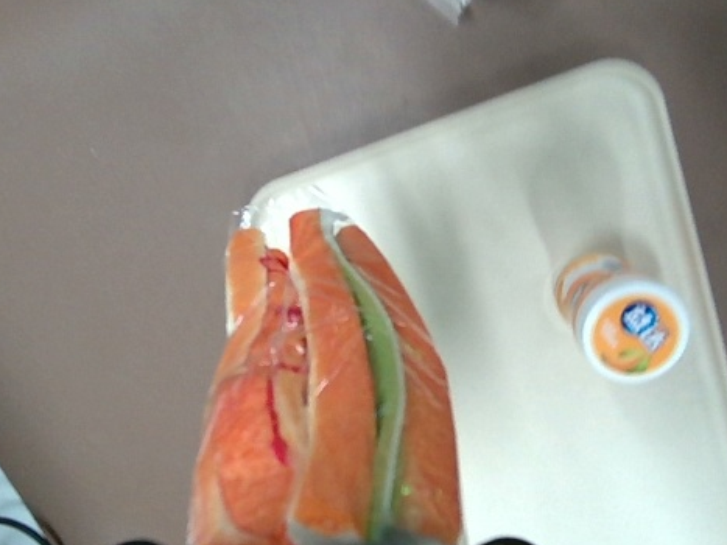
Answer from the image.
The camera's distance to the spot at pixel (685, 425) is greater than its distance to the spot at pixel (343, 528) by 29.1 cm.
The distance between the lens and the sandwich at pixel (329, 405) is 12.0 cm.
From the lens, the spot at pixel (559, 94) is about 35.4 cm away.
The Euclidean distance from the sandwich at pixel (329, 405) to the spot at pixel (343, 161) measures 27.6 cm.
